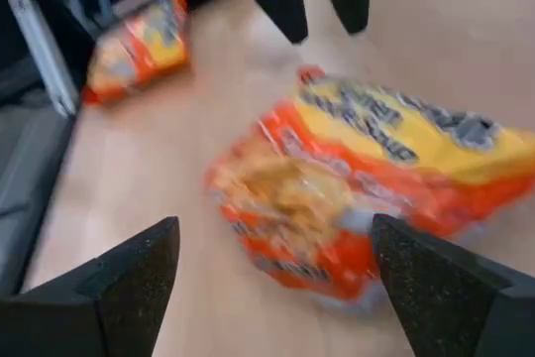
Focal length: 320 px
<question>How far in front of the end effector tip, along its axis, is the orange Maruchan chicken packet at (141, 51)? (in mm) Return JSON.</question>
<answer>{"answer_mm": 243}</answer>
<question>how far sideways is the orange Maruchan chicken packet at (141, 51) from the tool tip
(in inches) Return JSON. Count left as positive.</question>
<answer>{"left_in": 4.5}</answer>
